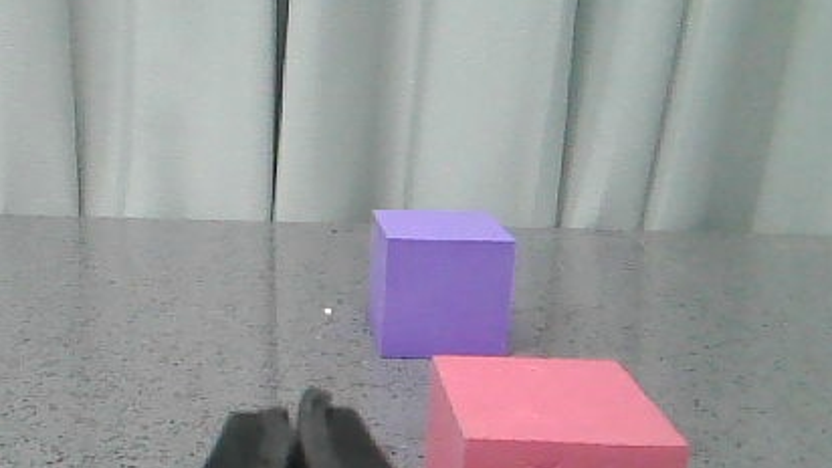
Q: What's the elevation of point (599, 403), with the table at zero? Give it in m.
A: Its height is 0.060 metres.
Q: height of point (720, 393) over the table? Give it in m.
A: It's 0.000 metres up.
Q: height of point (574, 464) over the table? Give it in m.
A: Its height is 0.055 metres.
